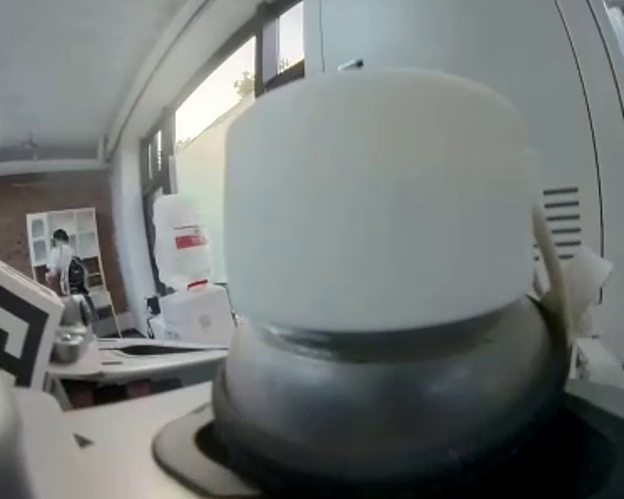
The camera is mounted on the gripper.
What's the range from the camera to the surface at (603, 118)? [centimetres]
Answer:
9.7 centimetres
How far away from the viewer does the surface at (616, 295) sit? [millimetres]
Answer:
106 millimetres
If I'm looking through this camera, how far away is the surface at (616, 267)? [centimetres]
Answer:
10.5 centimetres
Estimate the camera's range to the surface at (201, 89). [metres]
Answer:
1.926 metres
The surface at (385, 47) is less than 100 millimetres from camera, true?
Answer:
no
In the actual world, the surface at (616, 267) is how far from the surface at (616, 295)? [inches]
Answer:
1.0 inches
